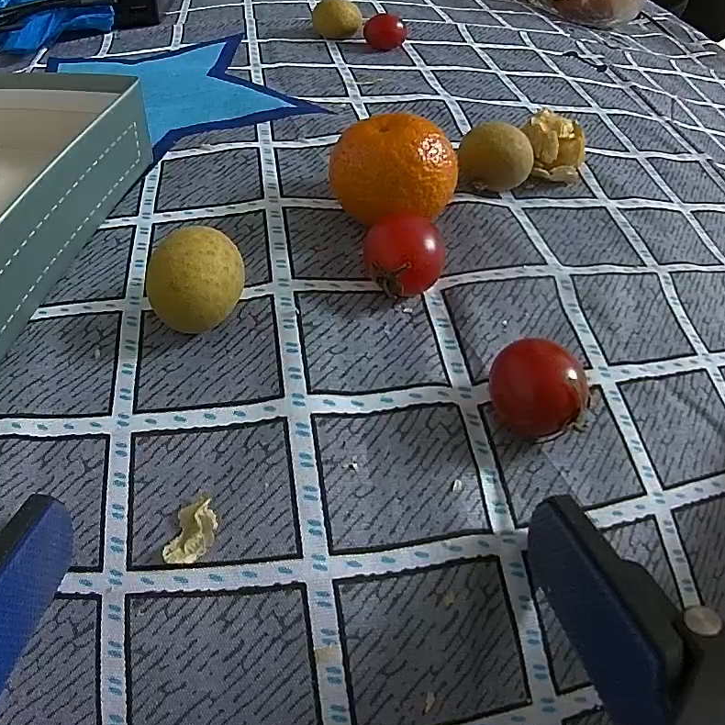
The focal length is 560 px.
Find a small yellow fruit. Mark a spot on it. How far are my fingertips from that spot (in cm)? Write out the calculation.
Where the fingertips would meet: at (320, 495), depth ~ 13.1 cm
Small yellow fruit: at (193, 274), depth ~ 13.8 cm
Ahead = object depth - fingertip depth = 13.8 - 13.1 = 0.7 cm
Right of the fingertips ~ -3.2 cm
Down from the fingertips ~ -5.3 cm
Straight-line distance = sqrt(ahead**2 + right**2 + down**2) = sqrt(0.7**2 + (-3.2)**2 + (-5.3)**2) = 6.2 cm
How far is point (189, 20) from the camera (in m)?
0.31
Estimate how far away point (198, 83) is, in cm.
24.5
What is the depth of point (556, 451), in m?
0.13
